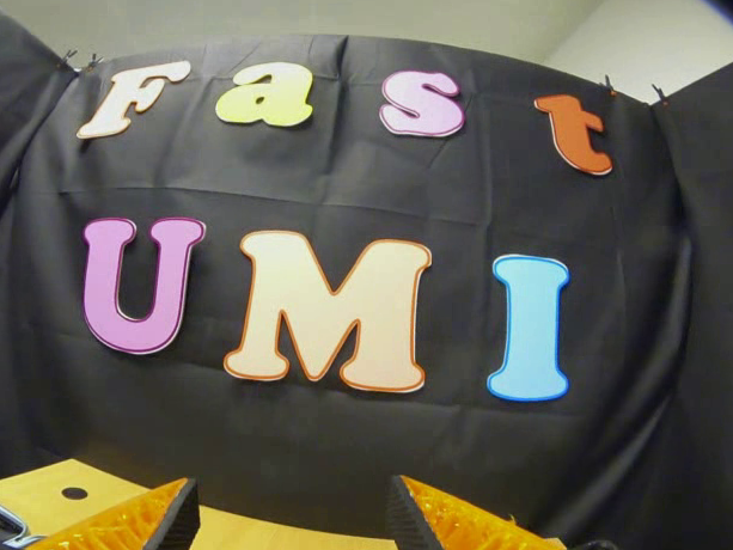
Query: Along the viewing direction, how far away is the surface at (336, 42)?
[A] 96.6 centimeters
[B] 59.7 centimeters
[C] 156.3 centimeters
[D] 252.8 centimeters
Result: [A] 96.6 centimeters
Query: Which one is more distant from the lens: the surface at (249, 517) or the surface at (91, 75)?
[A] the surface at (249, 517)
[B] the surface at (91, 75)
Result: [B] the surface at (91, 75)
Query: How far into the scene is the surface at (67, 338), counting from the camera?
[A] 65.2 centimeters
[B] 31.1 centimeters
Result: [A] 65.2 centimeters
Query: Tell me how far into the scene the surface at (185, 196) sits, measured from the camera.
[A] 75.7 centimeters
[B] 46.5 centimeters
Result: [A] 75.7 centimeters
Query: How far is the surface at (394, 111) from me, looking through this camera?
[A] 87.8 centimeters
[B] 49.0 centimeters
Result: [A] 87.8 centimeters
